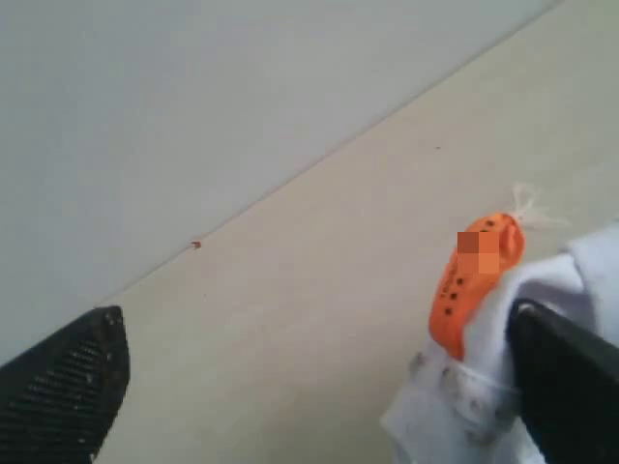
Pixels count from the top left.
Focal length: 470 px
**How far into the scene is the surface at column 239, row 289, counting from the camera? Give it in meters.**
0.334 meters.

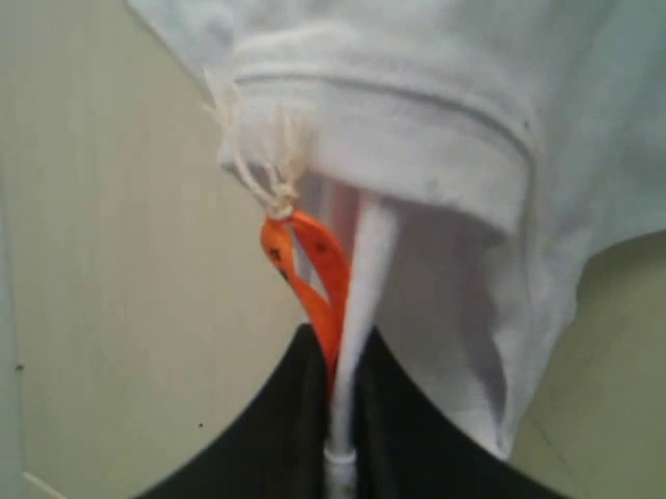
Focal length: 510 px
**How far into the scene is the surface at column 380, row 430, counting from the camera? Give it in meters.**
0.074 meters.

